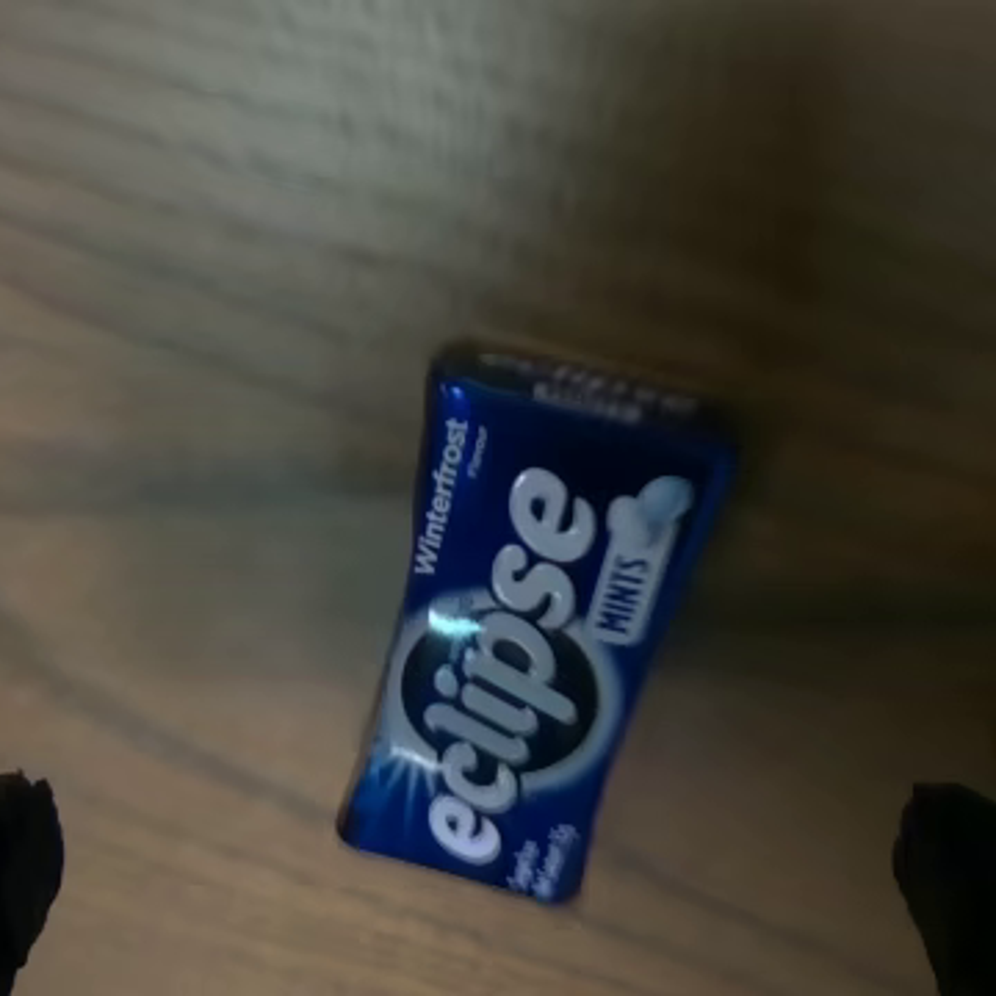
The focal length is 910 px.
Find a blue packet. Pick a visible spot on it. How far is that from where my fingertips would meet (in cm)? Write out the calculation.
Where the fingertips would meet: pixel (490, 785), depth ≈ 9.9 cm
Blue packet: pixel (576, 460), depth ≈ 11.9 cm
Forward = object depth - fingertip depth = 11.9 - 9.9 = 2.0 cm
Right of the fingertips ≈ 1.1 cm
Down from the fingertips ≈ -3.7 cm
Total distance = √(forward² + right² + down²) = √(2.0² + 1.1² + (-3.7)²) = 4.3 cm
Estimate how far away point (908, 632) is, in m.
0.14
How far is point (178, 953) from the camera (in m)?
0.18
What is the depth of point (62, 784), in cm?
17.1
